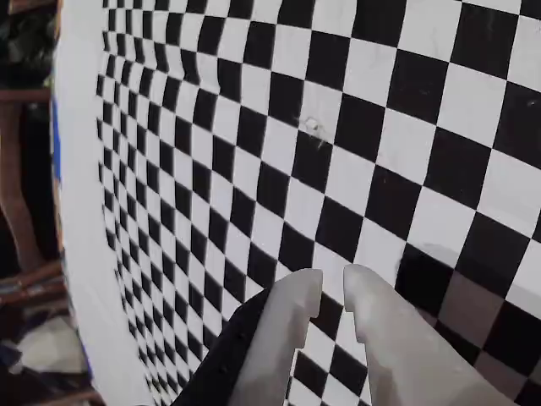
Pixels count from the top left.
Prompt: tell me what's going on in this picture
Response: a gripper with two light-coloured fingers is held over a black and white checkered surface, with a blurry, darker background on the left.

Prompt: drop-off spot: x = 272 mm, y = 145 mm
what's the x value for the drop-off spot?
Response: the drop-off spot's x value is 272 mm.

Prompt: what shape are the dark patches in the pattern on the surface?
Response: squares

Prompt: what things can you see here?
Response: a black and white checkered surface, two pale gripper fingers, and some blurry brown and white things off to the left.

Prompt: Estimate how far from the lens pixel (499, 216) is. (in cm)
Response: 12.7

Prompt: In terms of distance from the camera, does pixel (31, 50) exceed pixel (62, 225)?
Response: yes

Prompt: Estimate how far from the lens the checkered cloth at (254, 128) is. (in cm)
Response: 20.9

